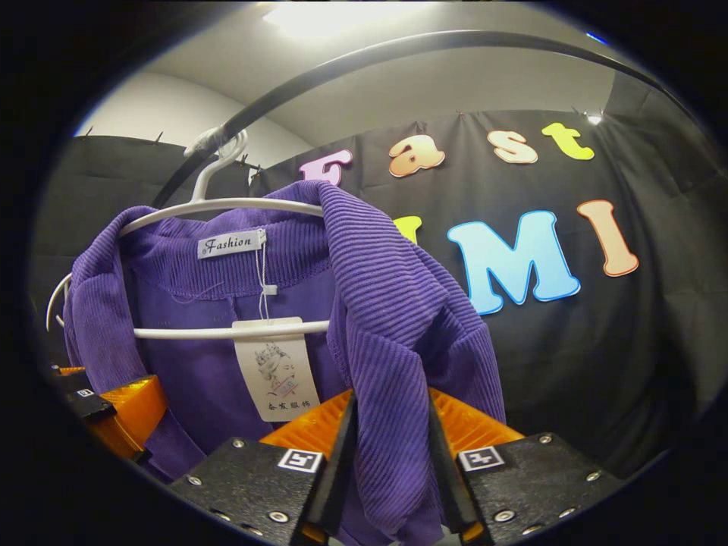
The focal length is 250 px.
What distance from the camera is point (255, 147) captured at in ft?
5.242

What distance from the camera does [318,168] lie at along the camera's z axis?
103.3 cm

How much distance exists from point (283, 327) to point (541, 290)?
0.662 metres

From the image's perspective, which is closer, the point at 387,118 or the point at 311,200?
the point at 311,200

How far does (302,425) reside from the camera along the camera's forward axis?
0.089 metres

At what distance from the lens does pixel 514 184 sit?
0.657m

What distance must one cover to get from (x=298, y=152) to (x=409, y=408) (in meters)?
2.598

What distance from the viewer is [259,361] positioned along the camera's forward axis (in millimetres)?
145

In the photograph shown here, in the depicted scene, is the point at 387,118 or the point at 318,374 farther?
the point at 387,118

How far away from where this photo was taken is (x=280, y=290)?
0.531ft

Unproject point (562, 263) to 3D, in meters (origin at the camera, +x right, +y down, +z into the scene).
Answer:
(0.557, -0.035, 0.521)

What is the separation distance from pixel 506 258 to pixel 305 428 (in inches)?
27.08

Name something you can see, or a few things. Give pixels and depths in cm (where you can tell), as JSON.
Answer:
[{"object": "paper tag", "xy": [277, 377], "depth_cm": 14.7}, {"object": "black cloth wall", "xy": [662, 319]}]

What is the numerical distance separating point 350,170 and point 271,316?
3.262 ft

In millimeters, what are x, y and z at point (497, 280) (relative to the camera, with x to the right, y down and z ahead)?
(368, 21, 604)

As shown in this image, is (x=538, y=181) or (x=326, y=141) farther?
(x=326, y=141)

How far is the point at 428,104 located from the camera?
1841 mm

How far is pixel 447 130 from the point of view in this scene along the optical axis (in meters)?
0.843
